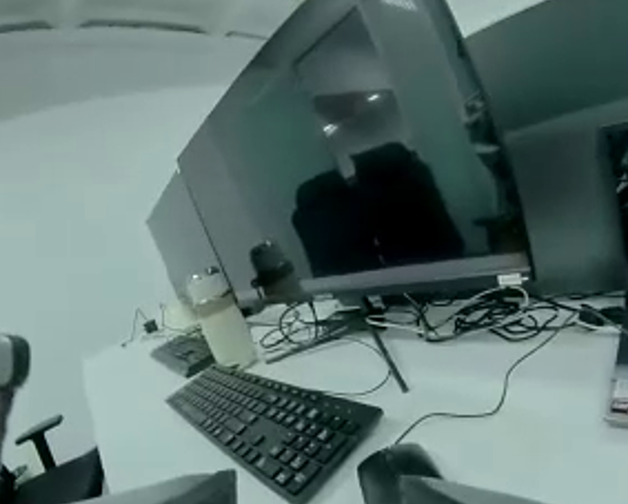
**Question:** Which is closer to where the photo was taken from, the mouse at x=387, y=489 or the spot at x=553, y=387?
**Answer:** The mouse at x=387, y=489

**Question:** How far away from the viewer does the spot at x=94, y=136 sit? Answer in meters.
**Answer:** Approx. 2.347 meters

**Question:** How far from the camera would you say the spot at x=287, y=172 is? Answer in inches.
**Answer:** Approx. 18.7 inches

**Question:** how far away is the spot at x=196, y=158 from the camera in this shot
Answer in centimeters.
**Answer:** Approx. 65.3 centimeters

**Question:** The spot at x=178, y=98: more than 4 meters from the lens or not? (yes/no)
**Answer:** No

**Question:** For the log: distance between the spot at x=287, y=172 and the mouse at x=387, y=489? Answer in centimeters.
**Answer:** Approx. 40.3 centimeters

